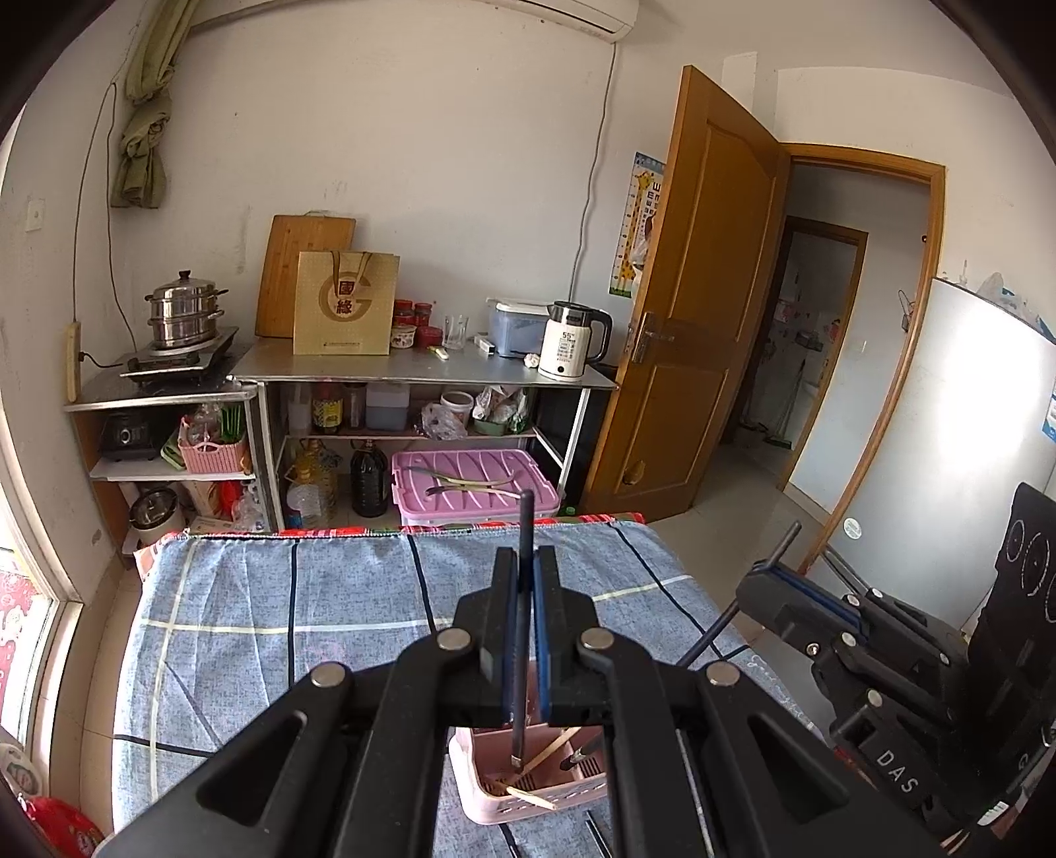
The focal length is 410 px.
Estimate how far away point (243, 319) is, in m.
1.15
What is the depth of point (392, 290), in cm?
110.9
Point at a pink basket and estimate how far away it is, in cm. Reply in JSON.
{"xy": [206, 457], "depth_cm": 90.6}
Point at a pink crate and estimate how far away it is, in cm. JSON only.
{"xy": [449, 507], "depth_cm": 122.7}
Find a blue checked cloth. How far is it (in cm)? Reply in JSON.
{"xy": [214, 653], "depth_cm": 29.9}
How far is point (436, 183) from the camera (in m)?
1.19
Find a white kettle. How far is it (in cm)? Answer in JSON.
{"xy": [569, 326], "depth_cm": 117.9}
